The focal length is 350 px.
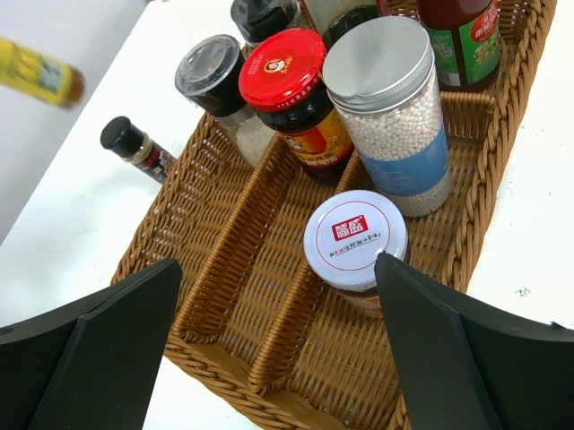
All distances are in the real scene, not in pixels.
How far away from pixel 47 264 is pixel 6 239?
0.491ft

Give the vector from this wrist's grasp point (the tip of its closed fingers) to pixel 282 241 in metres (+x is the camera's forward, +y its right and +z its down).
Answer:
(0.192, 0.000, 0.003)

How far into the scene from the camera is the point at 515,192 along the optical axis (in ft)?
0.910

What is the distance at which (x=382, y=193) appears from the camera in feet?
0.915

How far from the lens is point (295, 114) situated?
0.242 meters

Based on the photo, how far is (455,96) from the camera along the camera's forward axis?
0.868 feet

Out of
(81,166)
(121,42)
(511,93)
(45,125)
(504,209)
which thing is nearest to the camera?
(511,93)

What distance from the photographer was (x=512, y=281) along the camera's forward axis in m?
0.253

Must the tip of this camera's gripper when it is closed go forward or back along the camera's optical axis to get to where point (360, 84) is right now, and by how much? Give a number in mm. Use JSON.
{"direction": "forward", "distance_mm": 34}

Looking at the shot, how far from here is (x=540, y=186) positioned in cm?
27.1

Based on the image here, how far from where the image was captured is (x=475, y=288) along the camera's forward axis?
261 mm

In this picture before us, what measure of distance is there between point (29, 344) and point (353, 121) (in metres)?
0.181

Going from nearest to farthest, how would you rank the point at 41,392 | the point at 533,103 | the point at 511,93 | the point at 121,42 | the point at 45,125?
the point at 41,392, the point at 511,93, the point at 533,103, the point at 45,125, the point at 121,42

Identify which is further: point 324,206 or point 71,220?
point 71,220

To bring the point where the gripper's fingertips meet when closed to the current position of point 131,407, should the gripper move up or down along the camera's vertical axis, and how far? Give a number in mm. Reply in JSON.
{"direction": "down", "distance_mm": 36}

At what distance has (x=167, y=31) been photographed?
63.9cm

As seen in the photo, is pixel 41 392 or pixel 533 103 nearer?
pixel 41 392

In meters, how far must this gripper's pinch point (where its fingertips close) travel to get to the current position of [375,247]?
0.074

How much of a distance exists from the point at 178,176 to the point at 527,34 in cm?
32.6

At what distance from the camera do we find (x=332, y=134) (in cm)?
27.3

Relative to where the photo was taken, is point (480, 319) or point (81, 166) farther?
point (81, 166)

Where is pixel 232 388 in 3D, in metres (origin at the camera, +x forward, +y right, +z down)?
(0.247, -0.039, 0.120)

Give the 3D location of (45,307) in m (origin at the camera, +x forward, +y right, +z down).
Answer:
(0.467, -0.326, 0.120)

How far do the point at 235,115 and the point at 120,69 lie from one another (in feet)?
1.577

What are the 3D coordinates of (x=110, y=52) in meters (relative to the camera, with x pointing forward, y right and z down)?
(0.748, -0.381, -0.356)

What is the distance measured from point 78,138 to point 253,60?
1.653 feet

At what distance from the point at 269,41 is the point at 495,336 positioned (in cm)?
24.8
